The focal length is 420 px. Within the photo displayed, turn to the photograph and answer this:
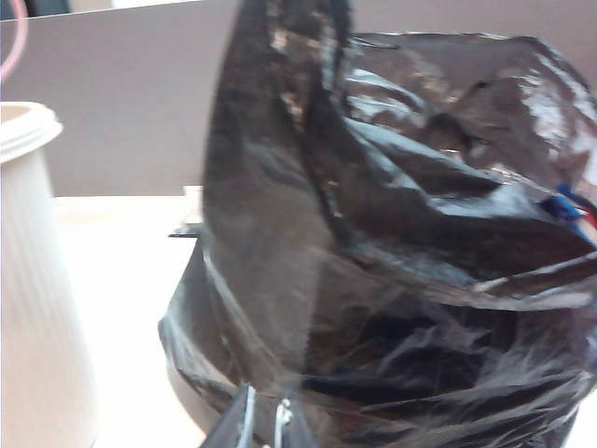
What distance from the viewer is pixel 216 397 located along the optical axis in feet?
0.993

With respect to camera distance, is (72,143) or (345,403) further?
(72,143)

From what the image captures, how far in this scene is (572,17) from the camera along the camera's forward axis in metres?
0.572

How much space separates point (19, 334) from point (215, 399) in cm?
13.4

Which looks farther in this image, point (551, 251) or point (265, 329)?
point (265, 329)

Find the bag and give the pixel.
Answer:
(392, 253)

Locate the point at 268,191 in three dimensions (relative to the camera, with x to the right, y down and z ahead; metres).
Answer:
(-0.015, -0.013, 0.182)

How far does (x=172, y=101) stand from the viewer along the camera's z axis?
2.386 ft

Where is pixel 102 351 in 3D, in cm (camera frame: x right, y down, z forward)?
(-21.4, 13.7, 45.3)

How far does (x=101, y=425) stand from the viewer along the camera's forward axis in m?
0.361

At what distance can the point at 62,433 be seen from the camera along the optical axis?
320 millimetres

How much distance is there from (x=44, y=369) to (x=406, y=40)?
354 millimetres

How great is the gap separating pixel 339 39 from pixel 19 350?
0.266 meters

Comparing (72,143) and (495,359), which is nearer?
(495,359)

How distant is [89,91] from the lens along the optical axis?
744mm

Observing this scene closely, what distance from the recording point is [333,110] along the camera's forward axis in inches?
5.86

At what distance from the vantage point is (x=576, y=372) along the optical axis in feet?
0.681

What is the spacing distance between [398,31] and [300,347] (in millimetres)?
550
